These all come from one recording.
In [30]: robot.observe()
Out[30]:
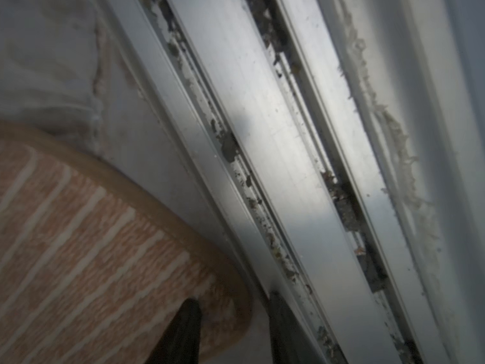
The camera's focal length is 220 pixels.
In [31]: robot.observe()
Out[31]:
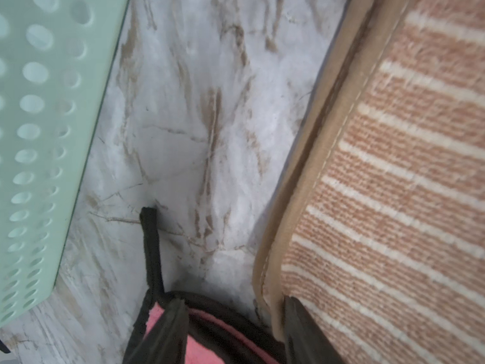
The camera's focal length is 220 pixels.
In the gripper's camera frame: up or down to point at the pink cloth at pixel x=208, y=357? It's down.
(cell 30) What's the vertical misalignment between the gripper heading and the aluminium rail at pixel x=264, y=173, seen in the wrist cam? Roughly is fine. A correction of 2 inches up.
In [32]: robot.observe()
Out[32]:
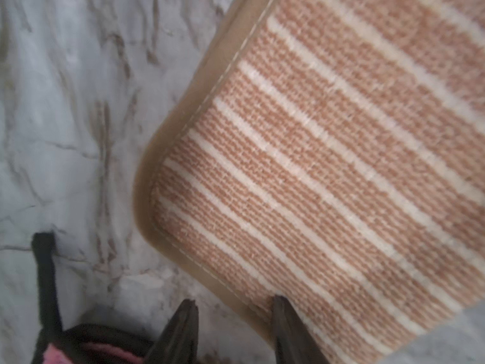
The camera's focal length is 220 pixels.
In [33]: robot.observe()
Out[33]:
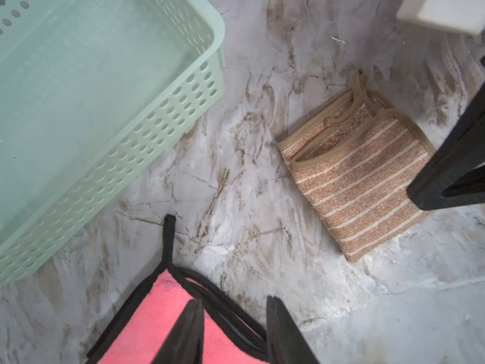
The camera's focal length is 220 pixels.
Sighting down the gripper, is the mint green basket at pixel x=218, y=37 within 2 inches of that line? No
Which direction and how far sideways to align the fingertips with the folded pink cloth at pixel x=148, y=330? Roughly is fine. Approximately 3 inches to the left.
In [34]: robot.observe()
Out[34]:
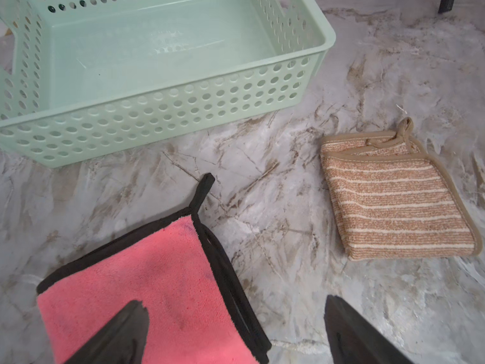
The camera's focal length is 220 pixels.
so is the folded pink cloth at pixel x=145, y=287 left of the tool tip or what Yes
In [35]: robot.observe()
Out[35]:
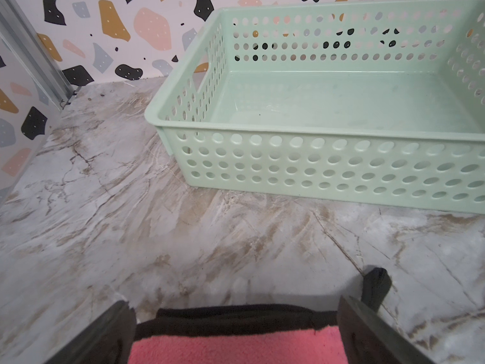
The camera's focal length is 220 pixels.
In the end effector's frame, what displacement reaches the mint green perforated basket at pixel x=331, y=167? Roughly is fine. About 3 inches to the right, 1 inch up and 4 inches forward.
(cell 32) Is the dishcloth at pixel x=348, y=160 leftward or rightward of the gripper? Easy: right.
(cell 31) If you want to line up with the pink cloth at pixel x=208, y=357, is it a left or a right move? Left for the pink cloth at pixel x=208, y=357.
